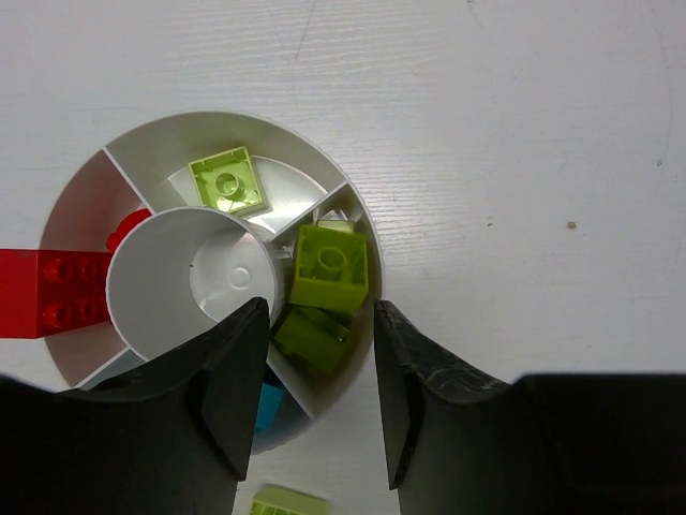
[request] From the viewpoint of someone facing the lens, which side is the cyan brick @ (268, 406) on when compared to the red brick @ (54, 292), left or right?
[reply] left
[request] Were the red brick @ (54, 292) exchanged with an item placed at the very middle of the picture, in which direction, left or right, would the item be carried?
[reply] left
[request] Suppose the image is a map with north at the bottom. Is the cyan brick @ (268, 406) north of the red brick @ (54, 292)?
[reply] yes
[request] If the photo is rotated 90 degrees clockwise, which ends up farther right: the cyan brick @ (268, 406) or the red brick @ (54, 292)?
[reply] the red brick
